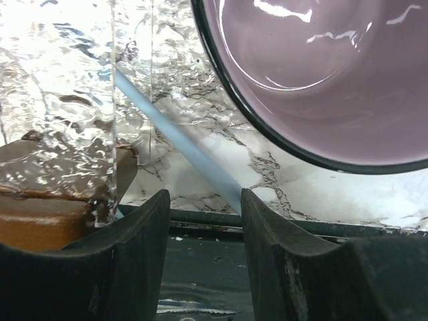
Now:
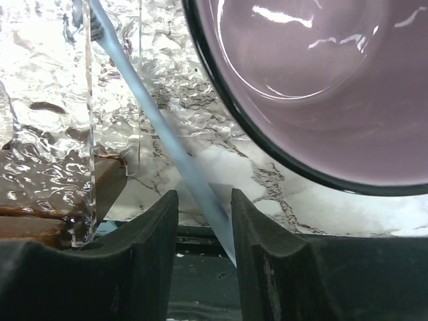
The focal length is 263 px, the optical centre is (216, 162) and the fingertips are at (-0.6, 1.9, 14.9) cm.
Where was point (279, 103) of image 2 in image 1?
[277, 94]
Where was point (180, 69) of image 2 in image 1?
[182, 60]
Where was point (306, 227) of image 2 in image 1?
[300, 213]
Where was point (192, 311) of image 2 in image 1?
[189, 292]
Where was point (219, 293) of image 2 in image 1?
[215, 275]
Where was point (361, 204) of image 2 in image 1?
[352, 193]
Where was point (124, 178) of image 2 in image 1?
[135, 167]
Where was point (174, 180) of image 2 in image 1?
[175, 166]
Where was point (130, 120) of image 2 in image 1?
[141, 112]
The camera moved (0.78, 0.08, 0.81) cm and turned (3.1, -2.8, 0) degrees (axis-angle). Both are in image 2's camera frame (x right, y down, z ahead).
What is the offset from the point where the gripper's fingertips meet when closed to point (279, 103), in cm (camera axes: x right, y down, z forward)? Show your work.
In image 1: (277, 94)
Lens distortion: small
With the camera's turn undone = (277, 94) rotated by (-3.1, 2.8, 0) degrees = (290, 108)
Shift in x = 290 − 279 = 11 px
Pixels from centre = 290 − 216 = 74 px
Depth = (focal length × move right − pixels from centre × move ahead) / shift = (263 × 0.78 − 74 × 0.81) / 11 = (205.14 − 59.94) / 11 = 145.2 / 11 = 13.2 cm
Right of the camera = (x − centre x) × depth / focal length = (279 − 216) × 13.2 / 263 = 3.2 cm
Down from the camera = (y − centre y) × depth / focal length = (103 − 162) × 13.2 / 263 = -3.0 cm
Offset = (right, down, depth) − fingertips = (3.2, -3.0, 13.2) − (-0.6, 1.9, 14.9) = (3.8, -4.9, -1.7) cm
If I closed now, would that point be between the fingertips? no
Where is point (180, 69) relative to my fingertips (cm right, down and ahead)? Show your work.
In image 1: (182, 60)
Lens distortion: small
With the camera's turn undone = (182, 60) rotated by (-3.1, 2.8, 0) degrees = (196, 77)
Shift in x = 196 − 180 = 16 px
Pixels from centre = 196 − 216 = -20 px
Depth = (focal length × move right − pixels from centre × move ahead) / shift = (263 × 0.78 − (-20) × 0.81) / 16 = (205.14 − (-16.2)) / 16 = 221.34 / 16 = 13.8 cm
Right of the camera = (x − centre x) × depth / focal length = (180 − 216) × 13.8 / 263 = -1.9 cm
Down from the camera = (y − centre y) × depth / focal length = (69 − 162) × 13.8 / 263 = -4.9 cm
Offset = (right, down, depth) − fingertips = (-1.9, -4.9, 13.8) − (-0.6, 1.9, 14.9) = (-1.3, -6.8, -1.1) cm
If I closed now, would that point be between the fingertips? no
